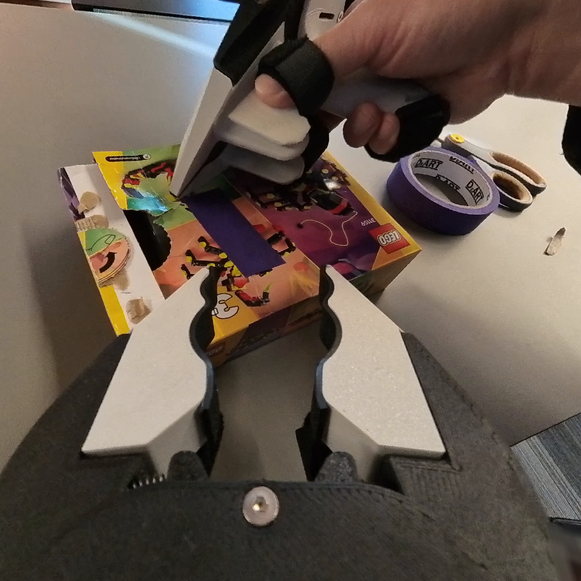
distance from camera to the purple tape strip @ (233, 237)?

Estimated at 16.7 cm.

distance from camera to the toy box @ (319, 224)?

Estimated at 18.7 cm.

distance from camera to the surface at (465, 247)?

Estimated at 27.9 cm.

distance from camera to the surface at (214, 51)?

Estimated at 38.6 cm.

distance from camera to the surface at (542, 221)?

Estimated at 33.0 cm.

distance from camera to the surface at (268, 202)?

Estimated at 18.7 cm.

